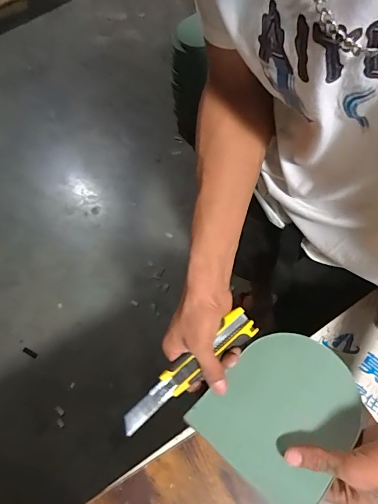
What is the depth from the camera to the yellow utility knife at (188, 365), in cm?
42.1
